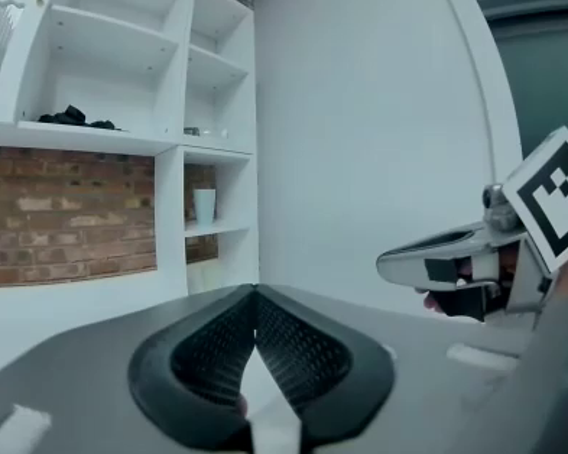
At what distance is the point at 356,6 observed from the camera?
667 mm

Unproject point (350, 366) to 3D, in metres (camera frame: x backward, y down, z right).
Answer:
(-0.059, 0.040, 0.019)

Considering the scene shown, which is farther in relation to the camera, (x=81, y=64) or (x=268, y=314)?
(x=81, y=64)

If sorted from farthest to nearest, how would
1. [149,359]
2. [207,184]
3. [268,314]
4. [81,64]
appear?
[207,184], [81,64], [268,314], [149,359]

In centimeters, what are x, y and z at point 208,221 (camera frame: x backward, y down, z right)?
(-74.0, -1.3, -26.2)

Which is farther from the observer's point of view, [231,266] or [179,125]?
[231,266]

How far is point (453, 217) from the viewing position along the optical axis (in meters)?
0.67

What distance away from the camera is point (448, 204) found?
669mm

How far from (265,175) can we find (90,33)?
994 mm

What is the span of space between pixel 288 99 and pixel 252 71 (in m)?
0.34

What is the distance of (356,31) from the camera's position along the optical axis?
0.71 m

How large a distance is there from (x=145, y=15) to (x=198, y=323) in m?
1.10

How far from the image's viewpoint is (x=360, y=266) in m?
0.91

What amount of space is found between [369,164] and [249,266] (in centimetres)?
61.1

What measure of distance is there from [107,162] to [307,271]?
3.224 ft

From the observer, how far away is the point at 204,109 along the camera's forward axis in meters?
0.81

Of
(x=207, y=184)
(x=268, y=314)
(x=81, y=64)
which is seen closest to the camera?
(x=268, y=314)

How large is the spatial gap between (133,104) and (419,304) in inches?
50.85

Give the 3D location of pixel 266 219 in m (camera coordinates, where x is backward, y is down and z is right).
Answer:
(-1.211, -0.043, -0.095)

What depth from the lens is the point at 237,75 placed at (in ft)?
2.30

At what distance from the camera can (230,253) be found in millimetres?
888

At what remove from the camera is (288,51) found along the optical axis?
3.081 ft

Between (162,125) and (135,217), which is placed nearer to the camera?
(162,125)
